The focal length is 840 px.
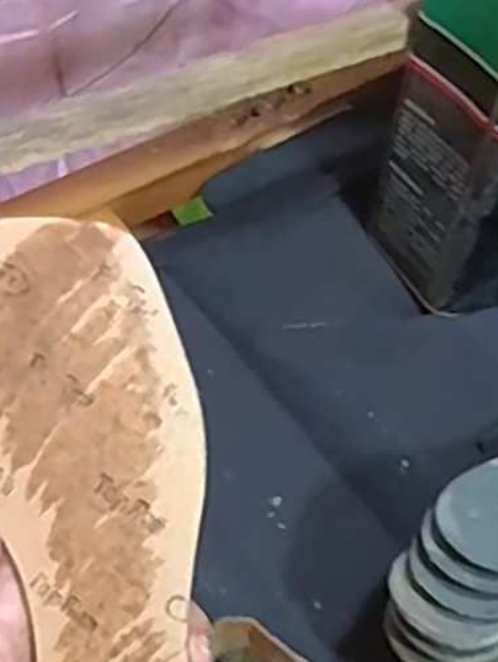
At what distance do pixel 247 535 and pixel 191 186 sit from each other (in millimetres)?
317

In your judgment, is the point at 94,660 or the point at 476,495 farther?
the point at 476,495

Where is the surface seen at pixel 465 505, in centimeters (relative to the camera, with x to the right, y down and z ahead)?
(9.5, 7.7, 38.2)

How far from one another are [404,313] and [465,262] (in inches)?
2.81

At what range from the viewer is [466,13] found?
1.640 feet

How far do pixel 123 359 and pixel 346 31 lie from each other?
1.008 feet

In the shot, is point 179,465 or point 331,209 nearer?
point 179,465

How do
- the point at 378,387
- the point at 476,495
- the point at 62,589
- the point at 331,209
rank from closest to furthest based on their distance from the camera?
the point at 62,589 → the point at 476,495 → the point at 378,387 → the point at 331,209

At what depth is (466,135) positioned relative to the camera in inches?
19.96

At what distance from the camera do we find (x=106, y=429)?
11.07 inches

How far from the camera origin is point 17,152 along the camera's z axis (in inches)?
17.05

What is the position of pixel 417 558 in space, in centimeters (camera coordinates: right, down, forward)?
(7.3, 9.9, 37.6)

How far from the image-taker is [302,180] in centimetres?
67.0

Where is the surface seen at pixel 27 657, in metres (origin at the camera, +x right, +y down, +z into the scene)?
(-0.077, 0.113, 0.283)

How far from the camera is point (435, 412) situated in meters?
0.583

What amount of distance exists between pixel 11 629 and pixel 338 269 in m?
0.413

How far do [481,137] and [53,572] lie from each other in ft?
1.149

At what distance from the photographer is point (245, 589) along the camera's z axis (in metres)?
0.474

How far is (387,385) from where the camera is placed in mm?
598

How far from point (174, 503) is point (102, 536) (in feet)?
0.087

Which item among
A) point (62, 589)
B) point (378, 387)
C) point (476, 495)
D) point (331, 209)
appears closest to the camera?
point (62, 589)

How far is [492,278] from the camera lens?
58.0cm
